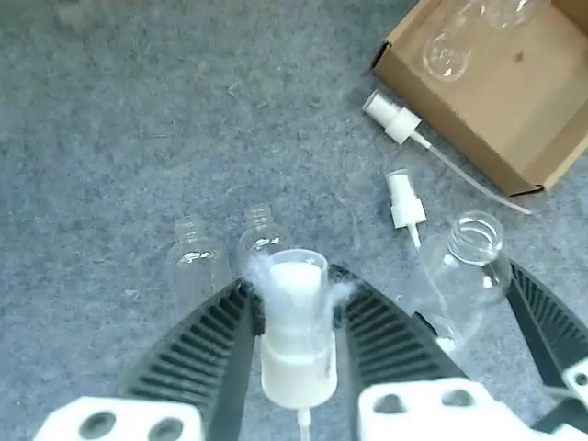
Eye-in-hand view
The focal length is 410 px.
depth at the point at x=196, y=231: 29.8 cm.
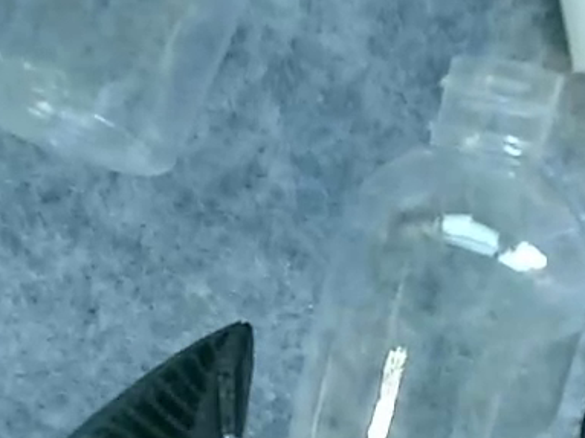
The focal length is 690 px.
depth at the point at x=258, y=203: 13.3 cm.
